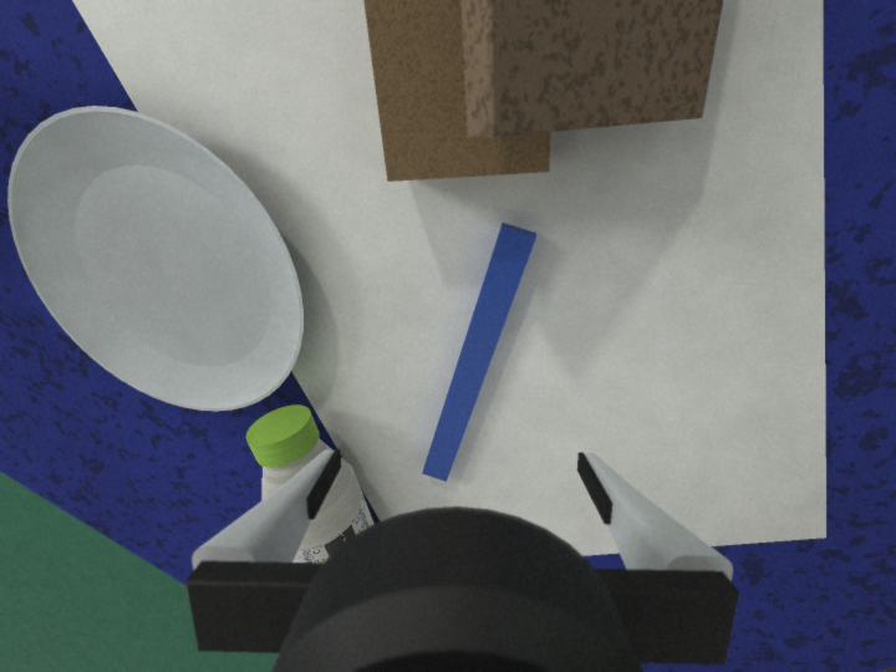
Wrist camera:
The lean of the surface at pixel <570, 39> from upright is 58°.
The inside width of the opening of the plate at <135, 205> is 13.6 cm.
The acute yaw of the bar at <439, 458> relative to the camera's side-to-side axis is 75°.
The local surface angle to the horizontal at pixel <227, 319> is 0°.
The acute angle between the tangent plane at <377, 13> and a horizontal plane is 0°.
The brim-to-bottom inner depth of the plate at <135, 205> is 1.0 cm.
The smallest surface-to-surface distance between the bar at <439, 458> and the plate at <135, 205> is 6.9 cm.
